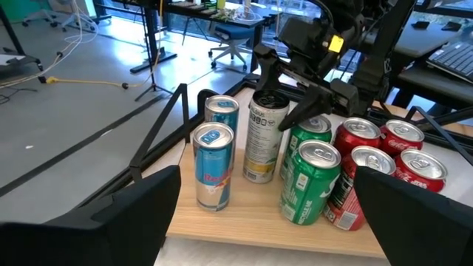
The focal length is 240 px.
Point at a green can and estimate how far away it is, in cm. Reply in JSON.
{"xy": [314, 165], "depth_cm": 29.1}
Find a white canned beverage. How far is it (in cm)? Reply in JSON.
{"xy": [270, 102], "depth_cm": 33.8}
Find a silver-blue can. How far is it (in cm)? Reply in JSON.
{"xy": [212, 137], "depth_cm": 29.9}
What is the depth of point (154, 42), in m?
2.753
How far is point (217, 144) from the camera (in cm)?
29.0
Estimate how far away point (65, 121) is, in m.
2.012
